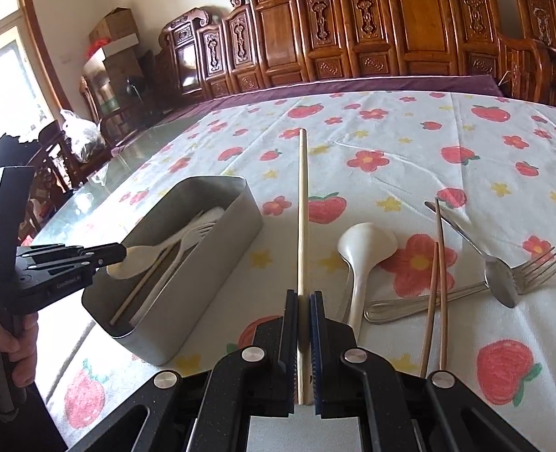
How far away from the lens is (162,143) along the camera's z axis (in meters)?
0.754

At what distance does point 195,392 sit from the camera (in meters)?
0.071

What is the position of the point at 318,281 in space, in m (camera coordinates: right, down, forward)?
(0.034, 0.048, 0.238)

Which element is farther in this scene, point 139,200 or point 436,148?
point 139,200

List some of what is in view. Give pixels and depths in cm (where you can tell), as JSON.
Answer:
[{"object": "counter", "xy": [442, 142], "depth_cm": 33.9}, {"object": "light chopstick", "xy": [303, 206]}]

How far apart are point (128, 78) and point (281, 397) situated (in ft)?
6.842

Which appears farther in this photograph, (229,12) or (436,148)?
(229,12)

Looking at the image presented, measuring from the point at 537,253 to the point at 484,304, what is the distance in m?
0.085

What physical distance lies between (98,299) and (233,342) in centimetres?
17.0

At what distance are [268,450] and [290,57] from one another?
1.473 m

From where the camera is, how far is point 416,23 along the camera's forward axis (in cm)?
84.1

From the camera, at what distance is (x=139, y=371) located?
21.7 cm

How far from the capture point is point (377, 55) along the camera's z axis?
3.320 feet

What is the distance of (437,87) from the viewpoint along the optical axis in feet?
2.599

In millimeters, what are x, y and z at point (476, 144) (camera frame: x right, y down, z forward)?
(279, -119, 314)

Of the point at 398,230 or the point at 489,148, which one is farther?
the point at 489,148

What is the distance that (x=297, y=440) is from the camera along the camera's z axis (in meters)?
0.143

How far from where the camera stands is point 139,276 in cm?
30.8
